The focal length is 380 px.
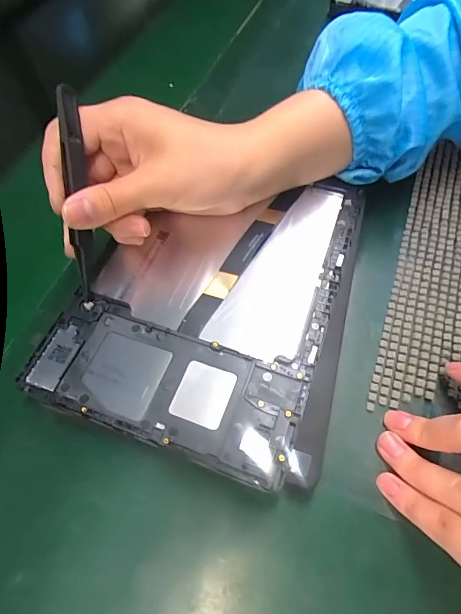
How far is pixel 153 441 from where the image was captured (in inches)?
7.38

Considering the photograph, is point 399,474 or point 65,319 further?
point 65,319

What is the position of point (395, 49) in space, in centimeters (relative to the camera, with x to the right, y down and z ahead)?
(9.2, -14.3, 21.3)

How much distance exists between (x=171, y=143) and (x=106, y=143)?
37 mm

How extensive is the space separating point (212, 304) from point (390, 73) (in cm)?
16.5

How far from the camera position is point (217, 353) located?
0.209m

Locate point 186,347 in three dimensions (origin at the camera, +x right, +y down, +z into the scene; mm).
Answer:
(-25, 22, 212)

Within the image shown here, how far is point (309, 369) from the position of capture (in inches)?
8.00

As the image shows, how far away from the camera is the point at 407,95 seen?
0.756ft

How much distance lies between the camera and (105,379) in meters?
0.205

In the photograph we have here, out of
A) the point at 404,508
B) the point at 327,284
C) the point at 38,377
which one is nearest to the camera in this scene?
the point at 404,508

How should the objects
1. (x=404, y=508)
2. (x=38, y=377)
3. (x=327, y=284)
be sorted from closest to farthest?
(x=404, y=508) < (x=38, y=377) < (x=327, y=284)

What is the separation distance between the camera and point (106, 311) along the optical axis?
224 millimetres

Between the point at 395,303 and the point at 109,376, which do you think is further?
the point at 395,303

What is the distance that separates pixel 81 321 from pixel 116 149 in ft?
0.326

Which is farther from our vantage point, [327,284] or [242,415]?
[327,284]

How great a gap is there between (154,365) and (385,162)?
0.626 feet

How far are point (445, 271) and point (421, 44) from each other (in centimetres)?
14.0

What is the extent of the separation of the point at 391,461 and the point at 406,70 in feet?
0.729

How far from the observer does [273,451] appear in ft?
0.598

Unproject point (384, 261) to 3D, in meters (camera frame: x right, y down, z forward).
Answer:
(0.109, -0.032, 0.270)

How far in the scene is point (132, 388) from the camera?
20.3cm

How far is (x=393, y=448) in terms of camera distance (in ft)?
0.649
